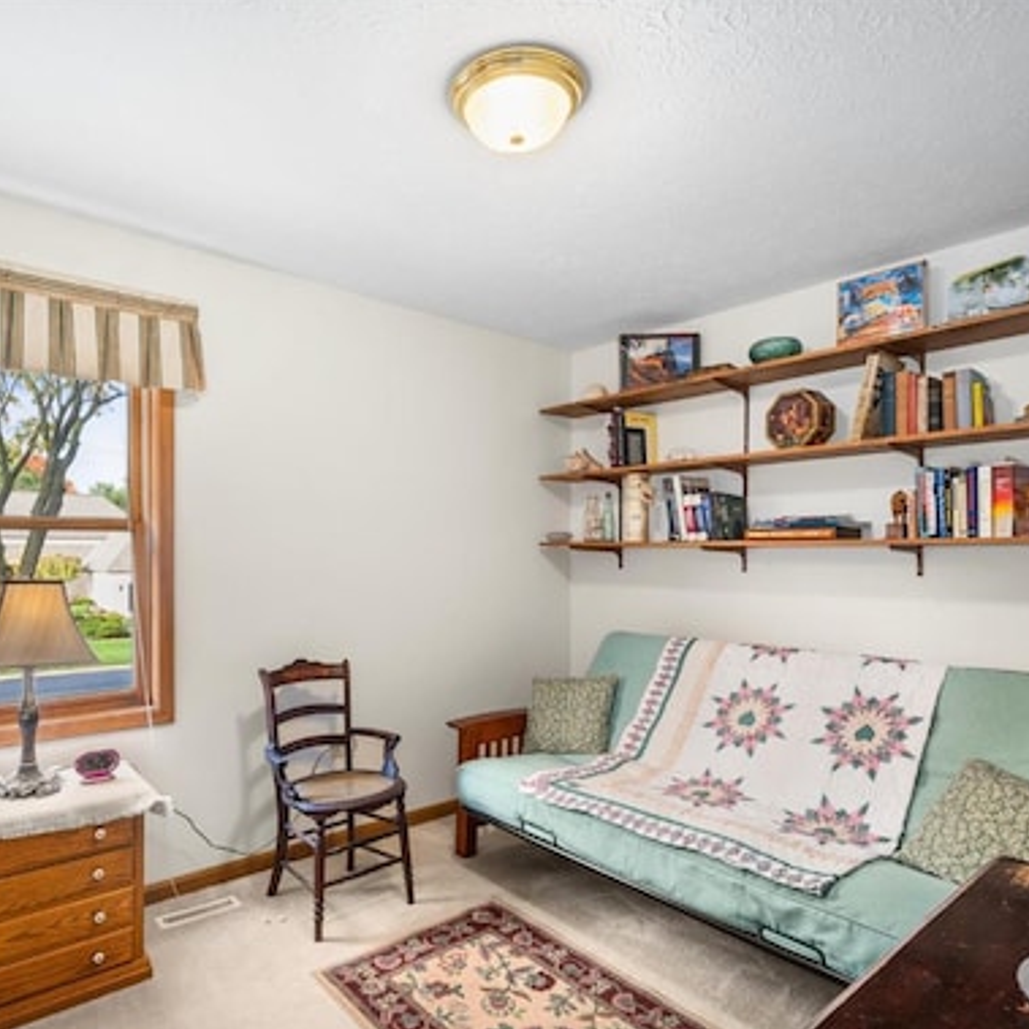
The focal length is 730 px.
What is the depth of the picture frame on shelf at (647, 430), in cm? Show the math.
Edges: (640, 409), (642, 464)
Physical size ≈ 27.4 cm
Size in pixels = √((642 - 640)² + (464 - 409)²) = 55 px
Depth = focal length × physical size / size in pixels = 730 × 27.4 / 55 = 363.7 cm
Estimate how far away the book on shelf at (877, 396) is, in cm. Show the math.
Edges: (884, 351), (869, 439)
Physical size ≈ 33.5 cm
Size in pixels = √((884 - 869)² + (439 - 351)²) = 89 px
Depth = focal length × physical size / size in pixels = 730 × 33.5 / 89 = 274.8 cm
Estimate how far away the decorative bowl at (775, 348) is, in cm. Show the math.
Edges: (747, 354), (802, 343)
Physical size ≈ 23.0 cm
Size in pixels = √((802 - 747)² + (354 - 343)²) = 56 px
Depth = focal length × physical size / size in pixels = 730 × 23.0 / 56 = 299.8 cm
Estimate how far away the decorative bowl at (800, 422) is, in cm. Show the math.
Edges: (765, 418), (836, 418)
Physical size ≈ 29.2 cm
Size in pixels = 836 - 765 = 71 px
Depth = focal length × physical size / size in pixels = 730 × 29.2 / 71 = 300.2 cm
